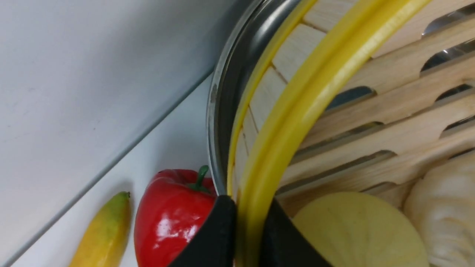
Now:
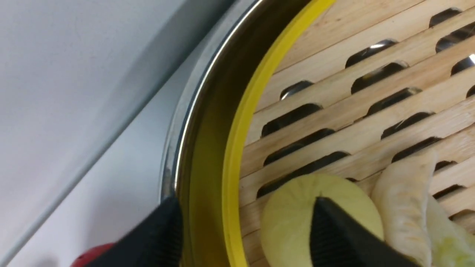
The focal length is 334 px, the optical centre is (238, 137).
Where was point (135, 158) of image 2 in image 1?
[196, 113]
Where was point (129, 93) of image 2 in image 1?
[199, 65]
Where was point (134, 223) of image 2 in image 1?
[191, 158]
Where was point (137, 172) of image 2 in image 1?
[196, 123]
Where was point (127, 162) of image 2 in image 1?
[190, 115]
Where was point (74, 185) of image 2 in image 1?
[151, 128]
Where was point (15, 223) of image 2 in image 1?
[111, 147]
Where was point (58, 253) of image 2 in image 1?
[136, 173]
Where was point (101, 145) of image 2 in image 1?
[173, 101]
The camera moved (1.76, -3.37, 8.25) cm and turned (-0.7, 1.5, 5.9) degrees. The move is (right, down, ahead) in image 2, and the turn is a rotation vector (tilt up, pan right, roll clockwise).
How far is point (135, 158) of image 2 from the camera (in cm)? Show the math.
Match in image 1: (196, 113)
Lens distortion: small
Without the rotation = (196, 113) rotated by (0.7, -1.5, -5.9) degrees = (185, 114)
Parallax in x = 185 - 135 = 50 px
Pixels from centre = 185 - 238 = -53 px
Depth = (focal length × move right - pixels from centre × move ahead) / parallax = (334 × 1.76 - (-53) × 8.25) / 50 = (587.84 - (-437.25)) / 50 = 1025.09 / 50 = 20.5 cm
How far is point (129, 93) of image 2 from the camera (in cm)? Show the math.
Match in image 1: (199, 65)
Lens distortion: small
Without the rotation = (199, 65) rotated by (0.7, -1.5, -5.9) degrees = (183, 65)
Parallax in x = 183 - 129 = 54 px
Pixels from centre = 183 - 238 = -55 px
Depth = (focal length × move right - pixels from centre × move ahead) / parallax = (334 × 1.76 - (-55) × 8.25) / 54 = (587.84 - (-453.75)) / 54 = 1041.59 / 54 = 19.3 cm
